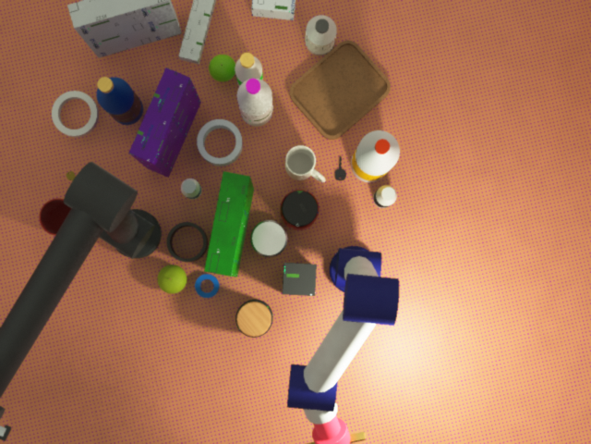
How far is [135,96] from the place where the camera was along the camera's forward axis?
223.6cm

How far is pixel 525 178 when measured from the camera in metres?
2.370

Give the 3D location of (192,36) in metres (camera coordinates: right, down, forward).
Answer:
(-0.239, -0.429, 2.342)

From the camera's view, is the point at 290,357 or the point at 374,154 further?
the point at 290,357

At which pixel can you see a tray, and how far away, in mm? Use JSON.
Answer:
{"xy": [340, 90], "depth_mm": 2373}

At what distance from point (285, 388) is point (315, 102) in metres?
0.668

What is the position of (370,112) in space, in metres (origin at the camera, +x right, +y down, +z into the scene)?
(0.177, -0.257, 2.374)

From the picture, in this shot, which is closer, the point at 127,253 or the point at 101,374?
the point at 127,253

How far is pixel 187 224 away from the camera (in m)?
2.305

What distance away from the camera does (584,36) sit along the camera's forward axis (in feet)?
7.846

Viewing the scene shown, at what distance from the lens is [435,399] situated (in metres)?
2.338

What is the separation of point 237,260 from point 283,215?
5.68 inches

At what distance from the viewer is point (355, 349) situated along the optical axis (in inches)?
73.71

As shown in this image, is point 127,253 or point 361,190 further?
point 361,190

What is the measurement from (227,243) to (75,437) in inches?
25.14

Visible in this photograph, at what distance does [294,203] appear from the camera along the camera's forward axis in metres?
2.243

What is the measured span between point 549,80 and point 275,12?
0.665 m

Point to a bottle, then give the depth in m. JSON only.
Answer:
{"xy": [255, 102], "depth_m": 2.144}

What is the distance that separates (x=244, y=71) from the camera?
2.198 meters
